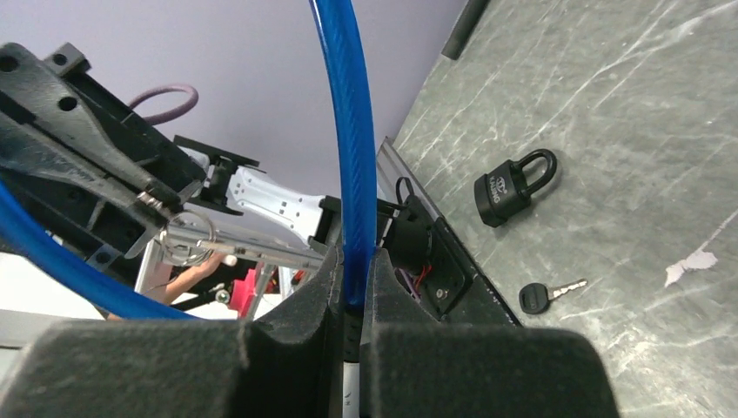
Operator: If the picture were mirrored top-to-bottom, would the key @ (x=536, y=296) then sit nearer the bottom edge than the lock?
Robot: No
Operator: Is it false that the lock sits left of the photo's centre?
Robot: Yes
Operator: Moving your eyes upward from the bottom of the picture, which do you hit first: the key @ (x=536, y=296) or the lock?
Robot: The key
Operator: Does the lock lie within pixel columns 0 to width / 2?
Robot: No
